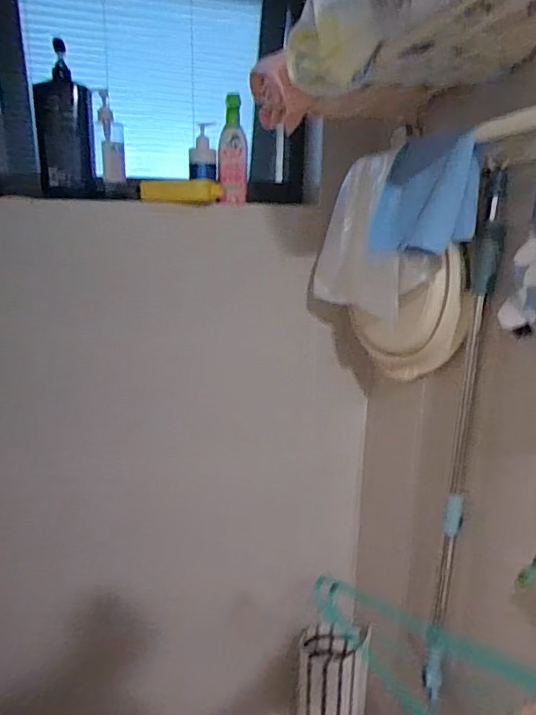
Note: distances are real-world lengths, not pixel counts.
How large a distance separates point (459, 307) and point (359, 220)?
9.73 inches

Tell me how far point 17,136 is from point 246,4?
0.620m

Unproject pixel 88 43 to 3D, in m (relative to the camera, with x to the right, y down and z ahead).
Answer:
(-0.372, -0.655, 0.946)

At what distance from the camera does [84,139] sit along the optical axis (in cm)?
94.8

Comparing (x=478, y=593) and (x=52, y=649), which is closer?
(x=478, y=593)

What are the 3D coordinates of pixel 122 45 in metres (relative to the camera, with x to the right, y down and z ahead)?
(-0.320, -0.690, 1.006)

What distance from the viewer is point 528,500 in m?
0.730

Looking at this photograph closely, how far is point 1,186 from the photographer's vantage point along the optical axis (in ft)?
3.251

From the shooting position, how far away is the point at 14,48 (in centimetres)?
103.0

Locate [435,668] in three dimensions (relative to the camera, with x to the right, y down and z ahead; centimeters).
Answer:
(31.1, 57.8, 92.9)

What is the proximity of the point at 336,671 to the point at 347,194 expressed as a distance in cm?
114.8

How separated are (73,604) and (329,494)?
2.447ft

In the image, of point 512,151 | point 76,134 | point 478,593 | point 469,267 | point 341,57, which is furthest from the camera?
point 76,134

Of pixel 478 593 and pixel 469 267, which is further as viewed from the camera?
pixel 478 593

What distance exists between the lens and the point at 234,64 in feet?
3.612

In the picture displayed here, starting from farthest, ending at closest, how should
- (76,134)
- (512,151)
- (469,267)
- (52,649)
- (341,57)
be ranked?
(52,649) > (76,134) > (469,267) > (512,151) > (341,57)

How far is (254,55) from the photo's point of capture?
1126 mm

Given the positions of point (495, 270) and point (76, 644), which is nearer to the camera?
point (495, 270)

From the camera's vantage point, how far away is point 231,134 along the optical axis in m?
1.006

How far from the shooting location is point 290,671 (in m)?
1.405

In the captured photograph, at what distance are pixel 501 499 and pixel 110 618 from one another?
109.8cm

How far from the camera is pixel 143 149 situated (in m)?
1.057

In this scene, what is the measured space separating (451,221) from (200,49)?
76.4cm
